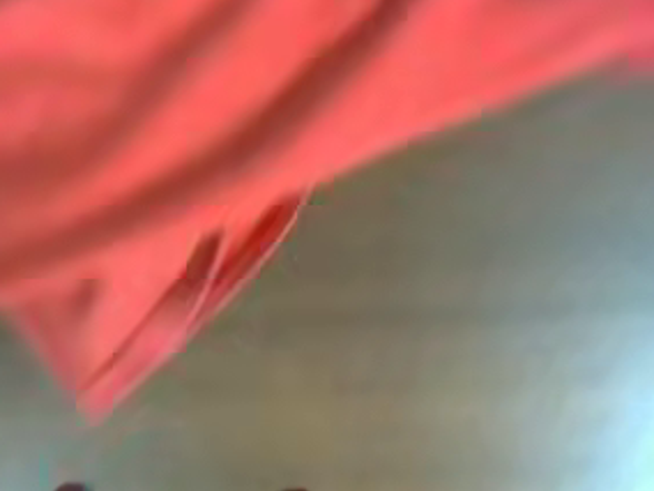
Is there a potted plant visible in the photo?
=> No, there is no potted plant visible.
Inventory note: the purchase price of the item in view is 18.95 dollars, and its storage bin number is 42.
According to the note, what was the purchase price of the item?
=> 18.95 dollars
What's the range from the camera to the spot at (x=627, y=372) (millimeters)? Format: JSON
=> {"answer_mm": 289}
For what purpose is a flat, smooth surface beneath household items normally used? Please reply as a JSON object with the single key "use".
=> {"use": "supporting items placed on it"}
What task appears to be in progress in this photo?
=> Handling a piece of fabric
Checking: how far is the cloth @ (x=26, y=91) from my camera right now (millimeters)? Format: JSON
=> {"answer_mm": 278}
